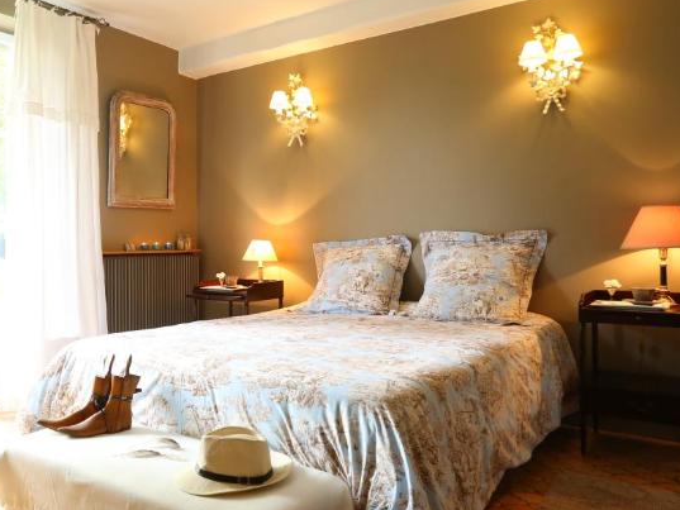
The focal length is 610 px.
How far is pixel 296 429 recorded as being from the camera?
1.97 metres

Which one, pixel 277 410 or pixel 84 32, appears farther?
pixel 84 32

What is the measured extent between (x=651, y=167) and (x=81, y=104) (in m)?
3.48

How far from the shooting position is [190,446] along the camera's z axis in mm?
2039

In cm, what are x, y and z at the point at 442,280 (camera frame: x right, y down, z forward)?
(56, 14, 367)

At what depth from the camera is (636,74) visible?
142 inches

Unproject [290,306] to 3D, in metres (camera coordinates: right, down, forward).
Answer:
(-0.38, 0.37, 4.47)

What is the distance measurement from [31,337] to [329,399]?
257 centimetres

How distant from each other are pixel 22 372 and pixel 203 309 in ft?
5.46

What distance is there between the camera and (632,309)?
3175mm

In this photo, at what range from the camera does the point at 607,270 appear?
145 inches

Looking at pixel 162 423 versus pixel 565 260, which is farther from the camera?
pixel 565 260

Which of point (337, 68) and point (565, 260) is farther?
point (337, 68)

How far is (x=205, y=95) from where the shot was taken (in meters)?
5.15

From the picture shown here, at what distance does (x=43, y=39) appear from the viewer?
3.73 m

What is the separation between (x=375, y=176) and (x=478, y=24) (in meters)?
1.16

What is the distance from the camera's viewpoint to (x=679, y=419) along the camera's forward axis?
10.1 ft

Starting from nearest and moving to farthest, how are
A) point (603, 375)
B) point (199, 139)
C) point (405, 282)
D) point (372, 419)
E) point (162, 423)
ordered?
point (372, 419) → point (162, 423) → point (603, 375) → point (405, 282) → point (199, 139)

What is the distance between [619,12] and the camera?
3638 millimetres

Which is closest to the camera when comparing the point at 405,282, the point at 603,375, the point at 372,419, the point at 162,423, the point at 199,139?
the point at 372,419

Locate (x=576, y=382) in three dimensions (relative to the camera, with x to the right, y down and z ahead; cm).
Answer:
(125, 69, 359)

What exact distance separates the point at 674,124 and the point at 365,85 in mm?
1882

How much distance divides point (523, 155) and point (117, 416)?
284 centimetres
